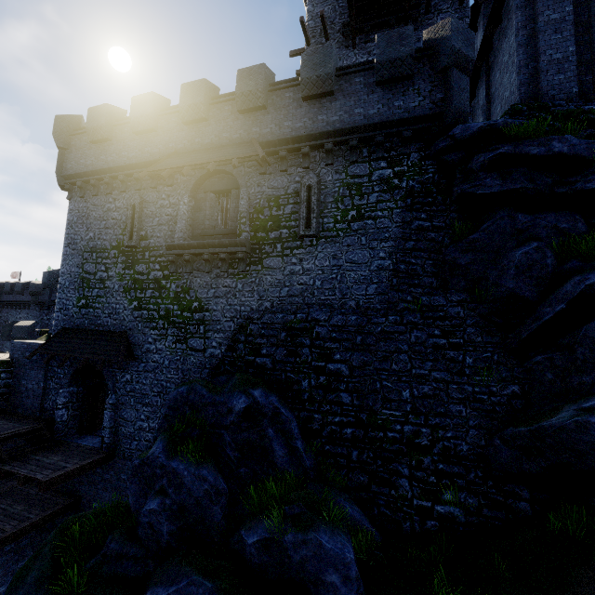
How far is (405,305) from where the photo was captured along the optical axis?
10570 mm

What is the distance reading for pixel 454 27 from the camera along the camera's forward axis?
1060 cm

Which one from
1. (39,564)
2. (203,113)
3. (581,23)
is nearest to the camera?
(39,564)

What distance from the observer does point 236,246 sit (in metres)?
12.8

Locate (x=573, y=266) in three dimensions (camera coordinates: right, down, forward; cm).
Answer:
(756, -85, 816)

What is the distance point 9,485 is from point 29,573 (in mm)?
8728

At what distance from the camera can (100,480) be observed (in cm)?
1389

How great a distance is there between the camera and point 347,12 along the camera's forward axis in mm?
19203

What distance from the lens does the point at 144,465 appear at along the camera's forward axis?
370 inches

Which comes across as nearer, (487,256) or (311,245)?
(487,256)

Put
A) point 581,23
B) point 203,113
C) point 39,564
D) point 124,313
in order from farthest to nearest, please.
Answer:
point 124,313 > point 203,113 > point 581,23 > point 39,564

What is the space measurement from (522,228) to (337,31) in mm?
18822

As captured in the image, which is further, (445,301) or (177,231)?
(177,231)

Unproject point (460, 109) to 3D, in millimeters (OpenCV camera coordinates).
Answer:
(5823, -6719, 10617)

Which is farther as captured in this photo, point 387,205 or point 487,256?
point 387,205

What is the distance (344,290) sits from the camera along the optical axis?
11547mm

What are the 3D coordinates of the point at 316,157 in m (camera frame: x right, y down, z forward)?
(0.80, -5.91, 12.56)

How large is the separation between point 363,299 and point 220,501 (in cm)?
785

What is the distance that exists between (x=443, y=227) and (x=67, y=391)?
19140 millimetres

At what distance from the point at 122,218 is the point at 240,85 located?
8.79 metres

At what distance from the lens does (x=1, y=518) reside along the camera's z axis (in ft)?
40.5

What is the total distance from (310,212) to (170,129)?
8.70 metres

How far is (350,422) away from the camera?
33.0 ft
